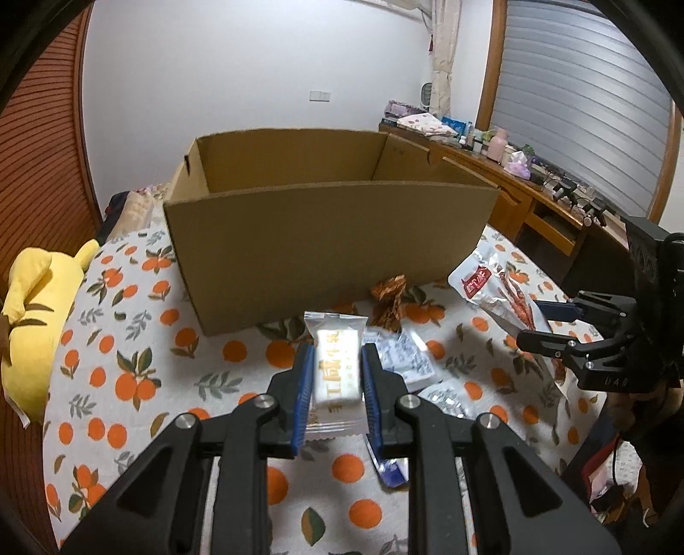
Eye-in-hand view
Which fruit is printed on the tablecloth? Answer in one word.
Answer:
Oranges
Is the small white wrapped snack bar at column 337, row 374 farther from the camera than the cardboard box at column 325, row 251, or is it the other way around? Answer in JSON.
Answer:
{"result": "cardboard box"}
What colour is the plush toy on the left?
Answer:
The plush toy is yellow.
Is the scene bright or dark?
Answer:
Fairly bright, indoor lighting
